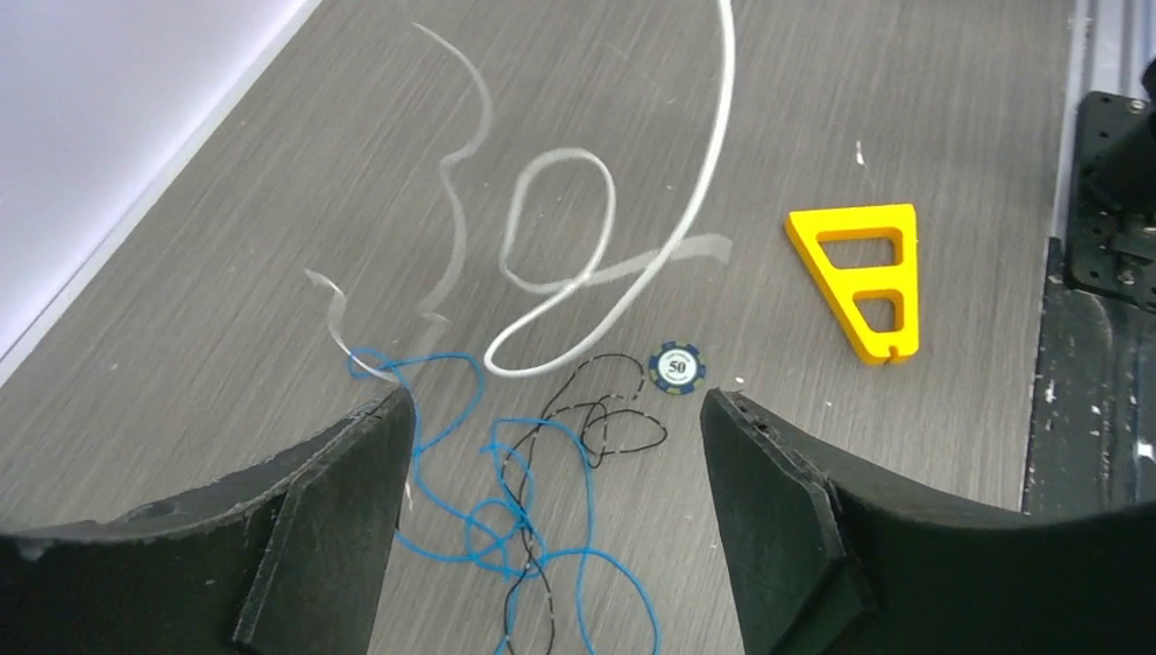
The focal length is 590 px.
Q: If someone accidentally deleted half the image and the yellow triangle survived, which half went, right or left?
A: Left
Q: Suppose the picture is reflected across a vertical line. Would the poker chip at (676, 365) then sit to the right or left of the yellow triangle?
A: Right
